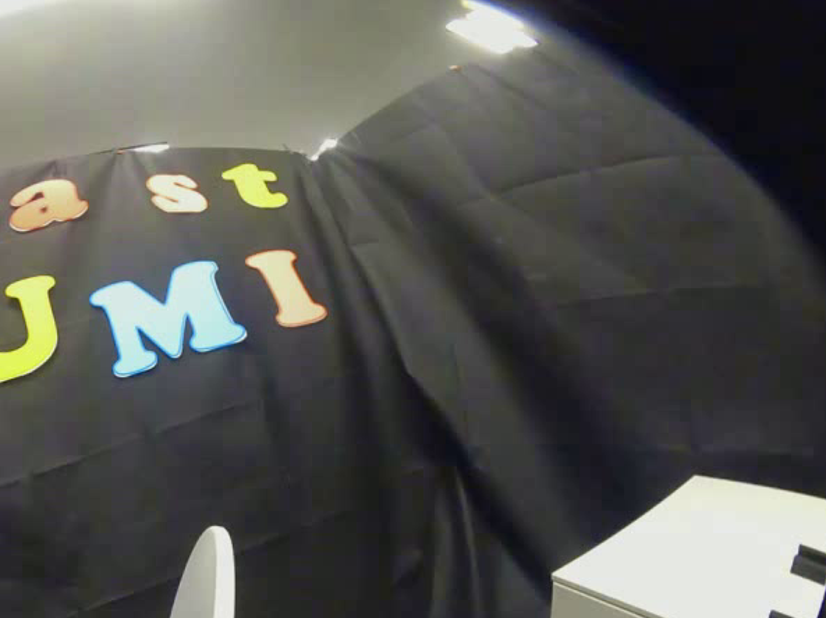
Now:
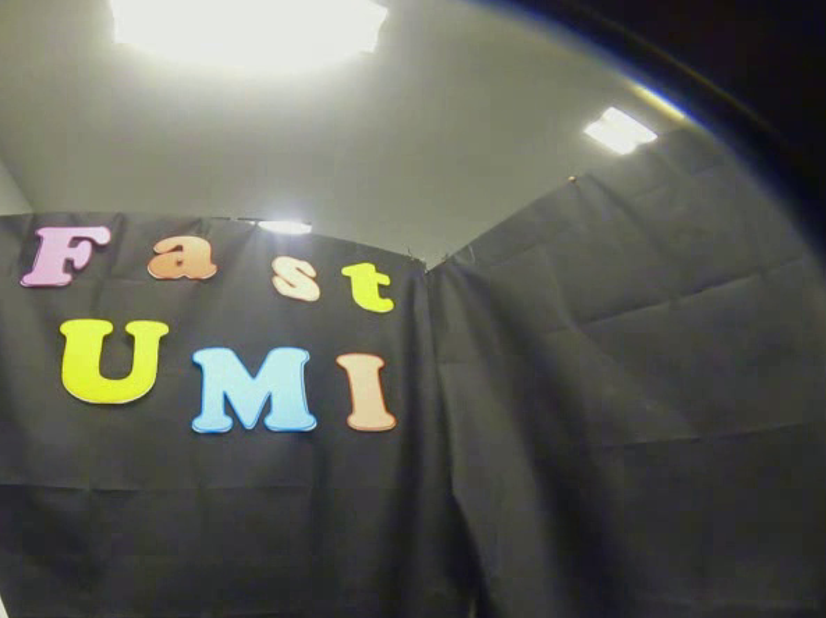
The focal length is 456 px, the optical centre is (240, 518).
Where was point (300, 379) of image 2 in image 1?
[214, 291]
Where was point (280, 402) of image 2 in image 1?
[201, 321]
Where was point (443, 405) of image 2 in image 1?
[369, 285]
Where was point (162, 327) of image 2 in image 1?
[46, 280]
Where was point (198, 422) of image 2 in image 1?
[119, 367]
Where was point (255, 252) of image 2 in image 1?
[124, 177]
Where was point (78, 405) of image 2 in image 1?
out of view
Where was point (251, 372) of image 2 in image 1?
[159, 298]
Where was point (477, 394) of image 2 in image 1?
[402, 269]
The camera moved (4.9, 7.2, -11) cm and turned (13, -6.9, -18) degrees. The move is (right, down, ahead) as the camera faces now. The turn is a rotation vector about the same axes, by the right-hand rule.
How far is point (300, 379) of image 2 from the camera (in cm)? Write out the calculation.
Match in image 1: (214, 291)
Lens distortion: too large to triangulate
Depth by eye ≈ 131.2 cm
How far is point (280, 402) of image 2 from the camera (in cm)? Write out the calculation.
Match in image 1: (201, 321)
Lens distortion: too large to triangulate
Depth by eye ≈ 128.8 cm
